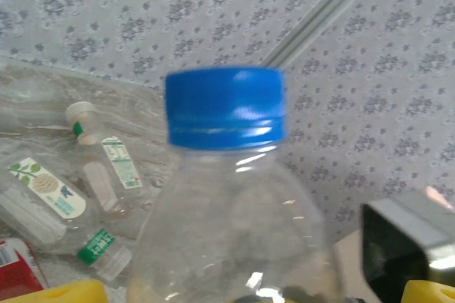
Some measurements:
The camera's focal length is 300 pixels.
[request] After a vertical flip (top swapped with bottom), which half of the image would the white cap @ column 82, row 107 be in, right or left?
[reply] left
[request] Which side of the image, left or right, is farther from the white cap @ column 82, row 107?
[reply] right
